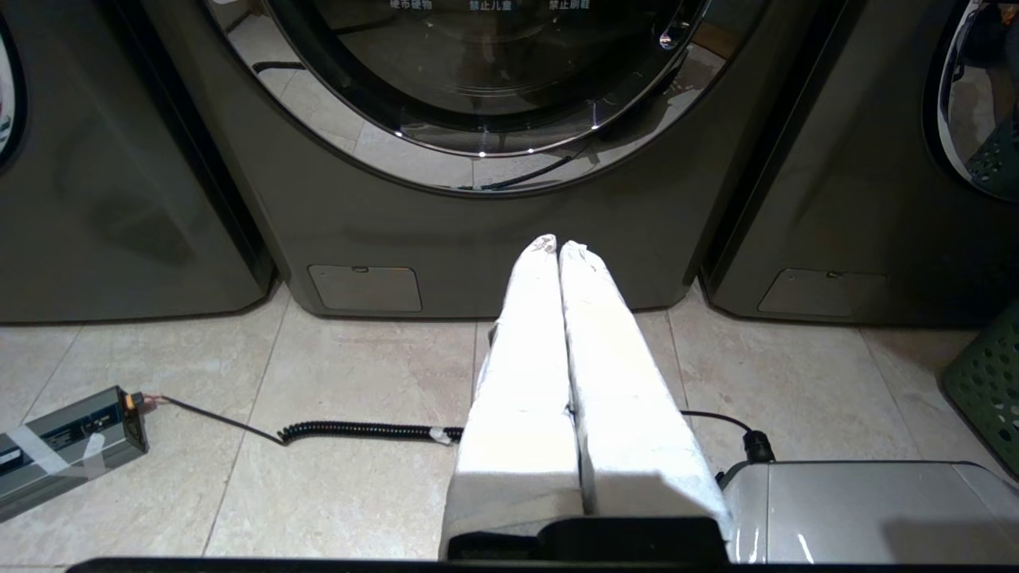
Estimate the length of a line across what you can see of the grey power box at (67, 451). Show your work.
Physical size: about 10.7 cm
Edges: (49, 414), (82, 483)
Apparent size = sqrt((82 - 49)^2 + (483 - 414)^2) = 76 px
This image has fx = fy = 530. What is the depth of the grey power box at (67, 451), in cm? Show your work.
Depth = focal length * physical size / apparent size = 530 * 10.7 / 76 = 74.6 cm
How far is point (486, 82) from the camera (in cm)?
55.5
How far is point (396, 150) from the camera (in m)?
0.596
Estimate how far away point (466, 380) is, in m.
0.832
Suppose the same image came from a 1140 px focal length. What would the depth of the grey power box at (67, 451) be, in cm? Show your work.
Depth = focal length * physical size / apparent size = 1140 * 10.7 / 76 = 160.5 cm
